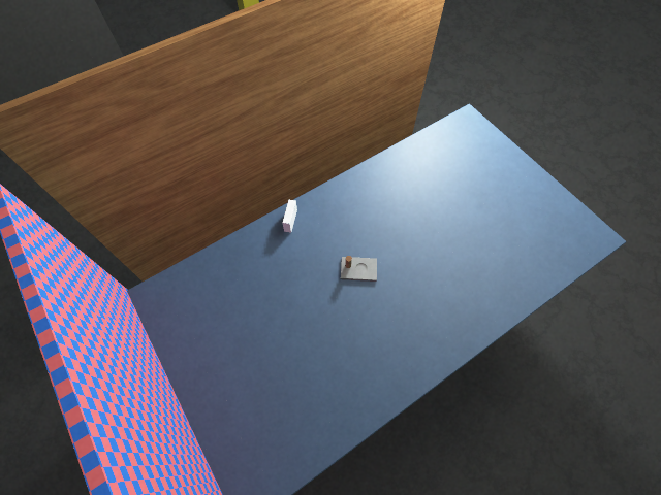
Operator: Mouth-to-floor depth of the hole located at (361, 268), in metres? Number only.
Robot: 0.003
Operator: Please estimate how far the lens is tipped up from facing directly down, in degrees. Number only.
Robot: 27
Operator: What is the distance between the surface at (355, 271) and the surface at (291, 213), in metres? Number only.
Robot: 0.235
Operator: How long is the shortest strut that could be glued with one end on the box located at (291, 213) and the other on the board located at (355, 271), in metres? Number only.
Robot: 0.160
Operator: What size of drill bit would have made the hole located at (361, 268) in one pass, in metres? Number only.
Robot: 0.032
